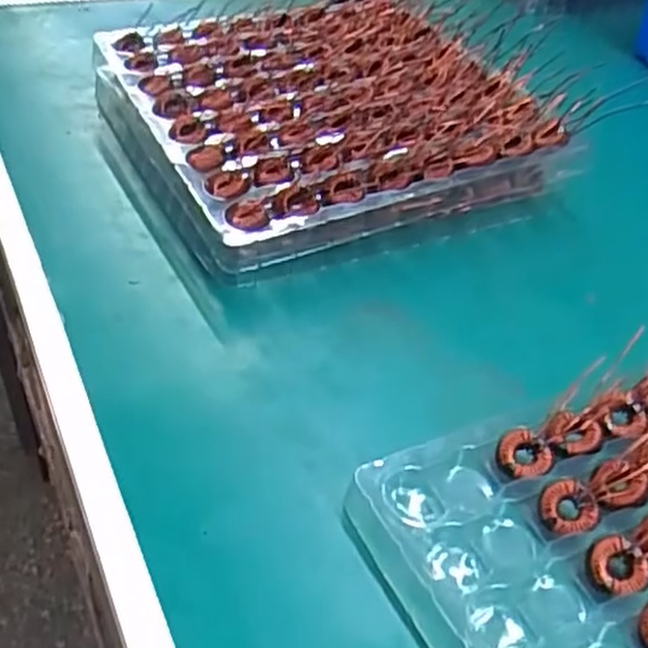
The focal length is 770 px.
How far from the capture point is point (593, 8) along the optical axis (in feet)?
3.284

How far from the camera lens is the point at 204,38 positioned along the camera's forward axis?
64.1 centimetres

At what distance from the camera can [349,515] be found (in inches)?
14.58

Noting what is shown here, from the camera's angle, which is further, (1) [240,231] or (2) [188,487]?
(1) [240,231]

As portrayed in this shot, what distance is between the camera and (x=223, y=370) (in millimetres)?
434

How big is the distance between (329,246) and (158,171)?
0.140m

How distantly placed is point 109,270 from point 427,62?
31.0 cm

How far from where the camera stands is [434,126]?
1.830ft

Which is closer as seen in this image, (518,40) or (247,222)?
(247,222)

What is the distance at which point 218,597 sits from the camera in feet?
1.107

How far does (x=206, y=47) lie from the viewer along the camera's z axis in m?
0.623

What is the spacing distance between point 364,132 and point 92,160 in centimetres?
20.0

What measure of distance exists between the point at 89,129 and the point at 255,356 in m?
0.283

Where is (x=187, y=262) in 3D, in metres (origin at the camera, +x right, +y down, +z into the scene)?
(-0.090, -0.040, 0.499)

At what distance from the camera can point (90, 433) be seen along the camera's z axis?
0.379 m

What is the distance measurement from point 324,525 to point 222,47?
0.416 m

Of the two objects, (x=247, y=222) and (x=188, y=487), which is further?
(x=247, y=222)

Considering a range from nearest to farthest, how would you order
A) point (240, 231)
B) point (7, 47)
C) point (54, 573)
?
1. point (240, 231)
2. point (7, 47)
3. point (54, 573)

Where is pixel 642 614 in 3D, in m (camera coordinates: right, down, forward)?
(0.139, 0.128, 0.337)

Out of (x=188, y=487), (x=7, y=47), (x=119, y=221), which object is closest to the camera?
(x=188, y=487)

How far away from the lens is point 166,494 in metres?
0.373

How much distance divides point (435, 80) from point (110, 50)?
10.16 inches

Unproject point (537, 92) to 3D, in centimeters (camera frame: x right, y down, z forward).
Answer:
(15.9, -17.3, 59.1)
